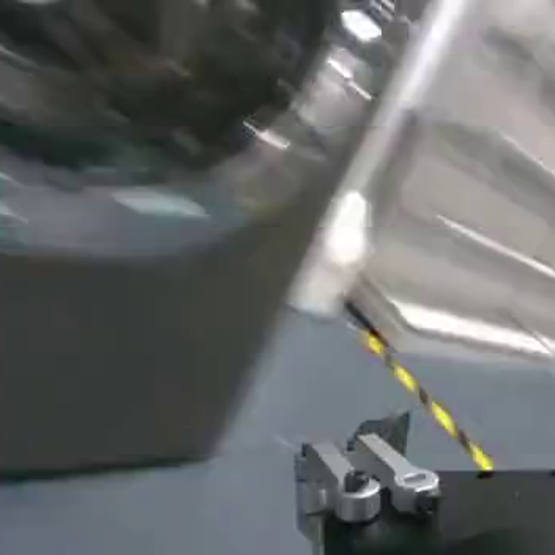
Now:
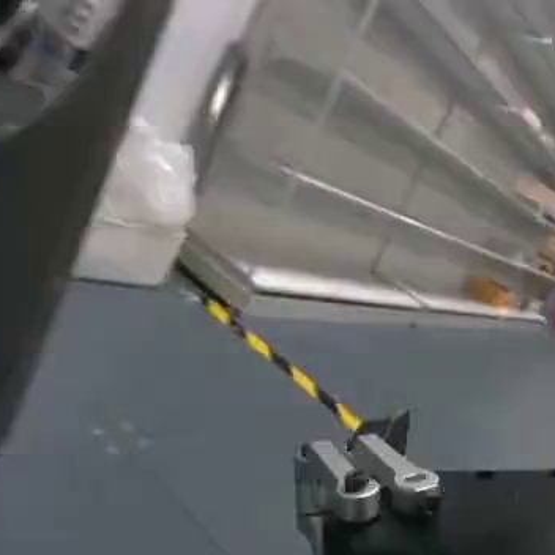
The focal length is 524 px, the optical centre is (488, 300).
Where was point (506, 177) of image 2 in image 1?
out of view
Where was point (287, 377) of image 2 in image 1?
[424, 408]
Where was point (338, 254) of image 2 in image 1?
[478, 297]
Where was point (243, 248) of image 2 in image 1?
[400, 289]
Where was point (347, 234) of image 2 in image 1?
[488, 279]
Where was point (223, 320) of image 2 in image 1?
[377, 353]
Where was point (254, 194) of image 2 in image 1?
[412, 239]
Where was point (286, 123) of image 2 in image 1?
[445, 177]
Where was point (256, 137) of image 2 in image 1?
[419, 190]
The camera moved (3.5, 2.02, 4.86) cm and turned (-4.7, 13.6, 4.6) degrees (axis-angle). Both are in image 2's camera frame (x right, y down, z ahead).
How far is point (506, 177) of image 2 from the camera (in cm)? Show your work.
Same point in image 1: out of view, so can't triangulate
Estimated depth ≈ 309.5 cm
